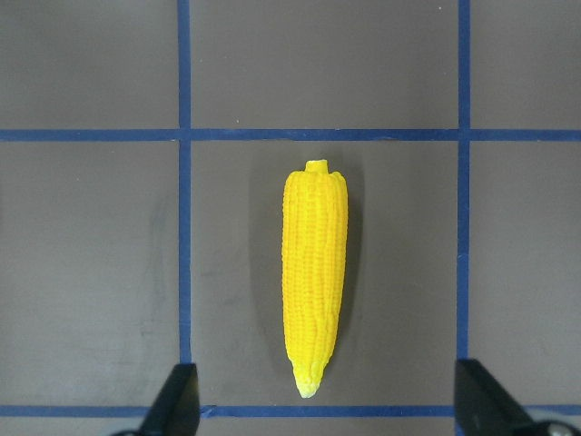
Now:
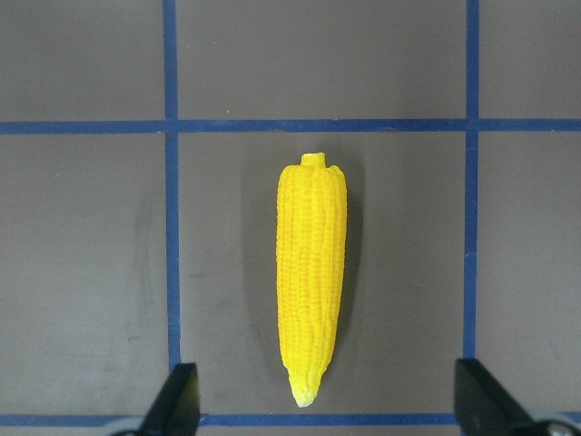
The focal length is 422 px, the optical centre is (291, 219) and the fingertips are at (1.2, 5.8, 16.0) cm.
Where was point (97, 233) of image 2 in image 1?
[113, 235]
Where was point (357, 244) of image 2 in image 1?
[357, 245]
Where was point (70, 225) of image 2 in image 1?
[88, 227]
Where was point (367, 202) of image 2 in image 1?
[366, 206]
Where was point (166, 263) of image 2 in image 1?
[178, 263]
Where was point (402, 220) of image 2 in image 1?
[399, 223]
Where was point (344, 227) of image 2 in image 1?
[345, 229]
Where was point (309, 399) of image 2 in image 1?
[312, 390]
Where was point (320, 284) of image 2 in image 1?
[323, 281]
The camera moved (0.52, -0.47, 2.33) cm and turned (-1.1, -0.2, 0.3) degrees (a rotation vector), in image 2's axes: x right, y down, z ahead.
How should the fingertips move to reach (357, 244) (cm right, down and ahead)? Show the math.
Match in image 1: (357, 245)
Lens distortion: small
With the camera's turn undone = (357, 245) rotated by (1.1, 0.2, -0.3) degrees = (359, 237)
Disparity in y = 237 − 244 = -7 px, too small to triangulate
Depth by eye ≈ 33.3 cm
Right of the camera = (x − centre x) × depth / focal length = (357 − 291) × 33.3 / 422 = 5.2 cm
Down from the camera = (y − centre y) × depth / focal length = (244 − 219) × 33.3 / 422 = 2.0 cm
Offset = (right, down, depth) − fingertips = (5.2, 2.0, 33.3) − (1.2, 5.8, 16.0) = (4.0, -3.8, 17.3) cm
Between the fingers? no
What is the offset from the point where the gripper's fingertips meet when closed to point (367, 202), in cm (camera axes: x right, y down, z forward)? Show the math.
Match in image 1: (366, 206)
Lens distortion: small
With the camera's turn undone = (366, 206) rotated by (1.1, 0.2, -0.3) degrees = (367, 197)
Disparity in y = 197 − 202 = -5 px, too small to triangulate
Depth by eye ≈ 33.1 cm
Right of the camera = (x − centre x) × depth / focal length = (367 − 291) × 33.1 / 422 = 6.0 cm
Down from the camera = (y − centre y) × depth / focal length = (202 − 219) × 33.1 / 422 = -1.3 cm
Offset = (right, down, depth) − fingertips = (6.0, -1.3, 33.1) − (1.2, 5.8, 16.0) = (4.8, -7.1, 17.1) cm
Between the fingers? no
